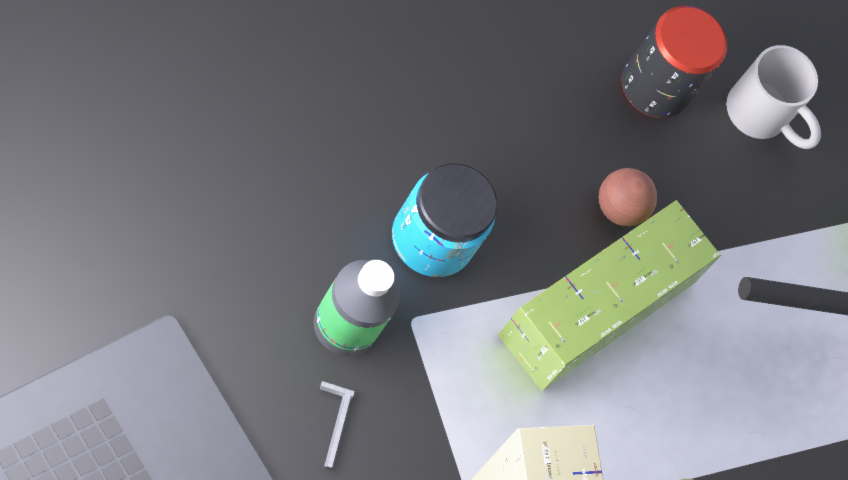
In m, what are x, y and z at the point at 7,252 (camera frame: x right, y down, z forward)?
(-0.380, 0.011, 2.358)

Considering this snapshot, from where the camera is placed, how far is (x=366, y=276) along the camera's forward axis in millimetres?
2303

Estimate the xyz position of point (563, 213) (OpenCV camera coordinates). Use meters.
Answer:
(0.136, -0.026, 2.523)

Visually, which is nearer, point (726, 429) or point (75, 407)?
point (75, 407)

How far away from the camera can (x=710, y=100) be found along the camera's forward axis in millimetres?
2617

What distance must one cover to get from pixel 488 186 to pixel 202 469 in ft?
1.227

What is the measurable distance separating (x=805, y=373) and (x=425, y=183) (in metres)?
0.436

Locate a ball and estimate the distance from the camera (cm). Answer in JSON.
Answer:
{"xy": [627, 197], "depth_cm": 248.7}

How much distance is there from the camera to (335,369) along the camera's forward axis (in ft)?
7.864

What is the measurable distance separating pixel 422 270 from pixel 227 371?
0.215m

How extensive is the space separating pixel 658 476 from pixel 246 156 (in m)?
0.495

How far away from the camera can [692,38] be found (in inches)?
98.73

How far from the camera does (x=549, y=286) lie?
2488 mm

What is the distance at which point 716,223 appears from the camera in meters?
2.563

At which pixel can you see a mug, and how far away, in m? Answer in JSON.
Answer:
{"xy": [775, 96], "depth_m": 2.634}

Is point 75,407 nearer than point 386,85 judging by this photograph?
Yes

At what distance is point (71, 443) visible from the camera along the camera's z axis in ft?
7.514

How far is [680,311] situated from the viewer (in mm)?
2514
